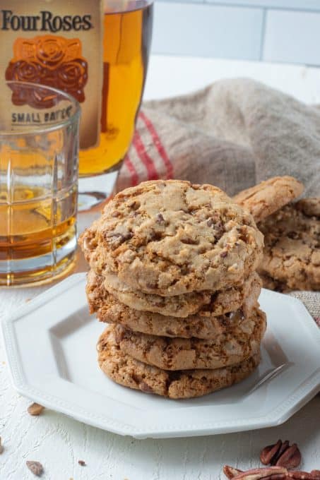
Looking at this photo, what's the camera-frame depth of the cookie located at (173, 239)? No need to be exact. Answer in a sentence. From the lens, the cookie located at (173, 239) is about 0.57 meters away.
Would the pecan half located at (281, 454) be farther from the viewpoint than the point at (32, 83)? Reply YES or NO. NO
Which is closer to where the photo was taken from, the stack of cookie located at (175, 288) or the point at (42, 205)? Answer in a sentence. Comparing the stack of cookie located at (175, 288) and the point at (42, 205), the smaller distance from the camera belongs to the stack of cookie located at (175, 288).
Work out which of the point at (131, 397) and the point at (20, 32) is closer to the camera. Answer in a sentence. Between the point at (131, 397) and the point at (20, 32), the one that comes first in depth is the point at (131, 397).
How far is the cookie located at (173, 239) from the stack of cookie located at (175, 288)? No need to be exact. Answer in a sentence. The distance from the cookie located at (173, 239) to the stack of cookie located at (175, 288) is 0.03 meters.
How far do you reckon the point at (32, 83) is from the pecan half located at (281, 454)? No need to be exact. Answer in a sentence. As the crow flies, the point at (32, 83) to the pecan half located at (281, 454) is 0.29 meters.
